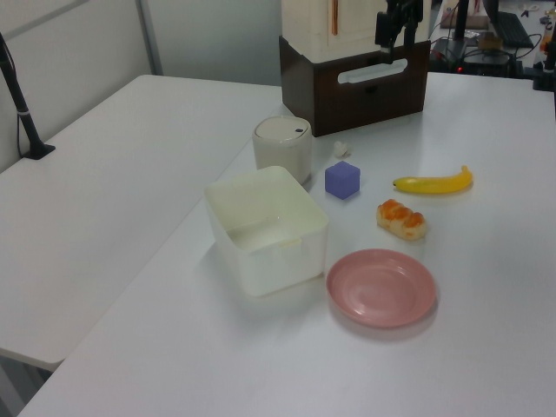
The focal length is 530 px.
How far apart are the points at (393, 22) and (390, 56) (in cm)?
6.5
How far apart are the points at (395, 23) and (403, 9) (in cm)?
3.0
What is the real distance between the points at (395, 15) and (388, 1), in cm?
2.8
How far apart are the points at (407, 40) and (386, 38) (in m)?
0.13
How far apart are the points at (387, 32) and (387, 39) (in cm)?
1.4
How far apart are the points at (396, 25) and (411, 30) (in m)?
0.08
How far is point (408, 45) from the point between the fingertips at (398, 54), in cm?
4.3
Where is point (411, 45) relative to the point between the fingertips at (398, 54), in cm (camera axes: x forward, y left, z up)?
1.9, -3.1, 2.4
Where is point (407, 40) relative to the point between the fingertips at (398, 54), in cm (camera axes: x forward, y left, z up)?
1.9, -2.2, 3.4
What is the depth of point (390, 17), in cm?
97.2
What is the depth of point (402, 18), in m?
1.00
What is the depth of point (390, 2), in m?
0.98
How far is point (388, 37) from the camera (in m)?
0.99
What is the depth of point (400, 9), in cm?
99.5
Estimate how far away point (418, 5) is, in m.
1.05
